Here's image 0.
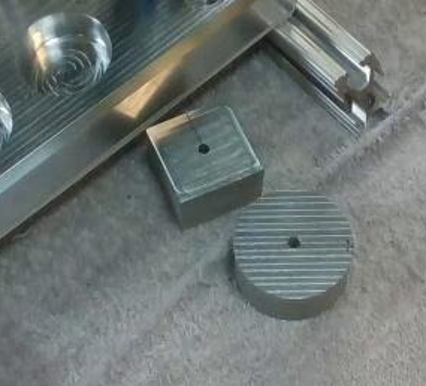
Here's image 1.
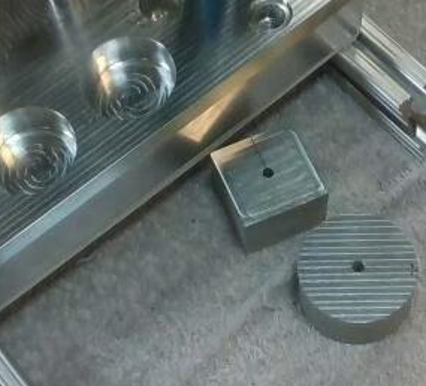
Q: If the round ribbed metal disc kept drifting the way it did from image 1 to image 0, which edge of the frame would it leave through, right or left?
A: left
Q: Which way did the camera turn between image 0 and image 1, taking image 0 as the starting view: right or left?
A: left
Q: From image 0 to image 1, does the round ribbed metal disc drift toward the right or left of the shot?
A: right
